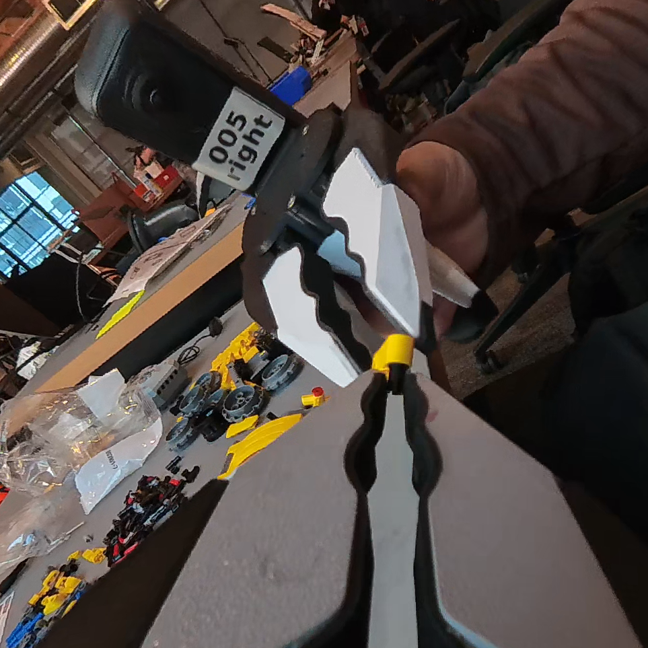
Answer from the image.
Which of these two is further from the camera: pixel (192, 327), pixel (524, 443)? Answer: Pixel (192, 327) sits farther back.
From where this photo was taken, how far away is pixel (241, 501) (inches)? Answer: Pixel (241, 501) sits about 3.5 in away.
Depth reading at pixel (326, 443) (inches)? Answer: It's roughly 4.0 in from the lens.
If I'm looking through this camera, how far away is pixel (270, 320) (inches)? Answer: Approximately 8.9 in.
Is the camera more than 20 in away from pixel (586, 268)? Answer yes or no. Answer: yes
